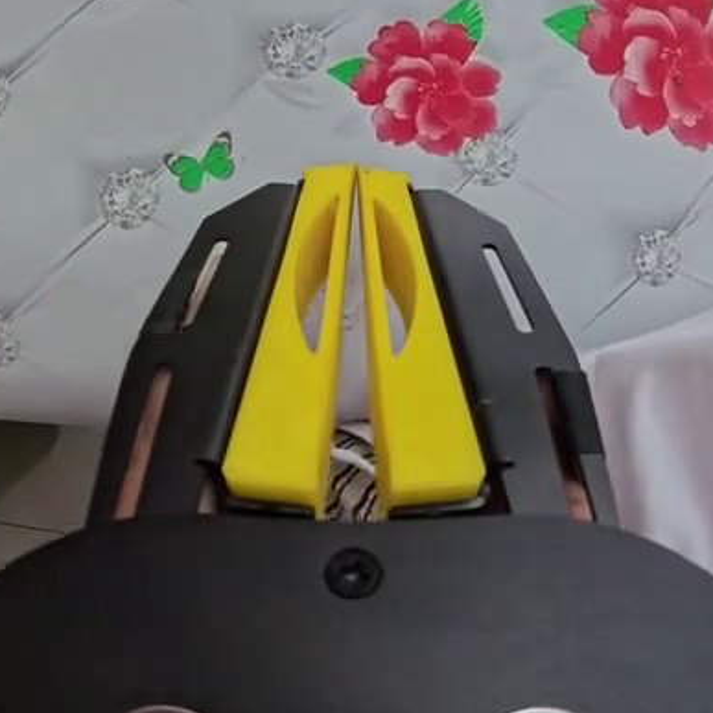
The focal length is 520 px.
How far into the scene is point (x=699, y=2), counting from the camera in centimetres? ~26 centimeters
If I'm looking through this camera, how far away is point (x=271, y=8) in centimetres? ~26 centimeters
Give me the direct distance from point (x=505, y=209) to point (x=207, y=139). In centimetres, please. ~18 centimeters
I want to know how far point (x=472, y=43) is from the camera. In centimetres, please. ~27 centimeters
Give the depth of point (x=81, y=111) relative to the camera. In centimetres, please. ~27 centimeters
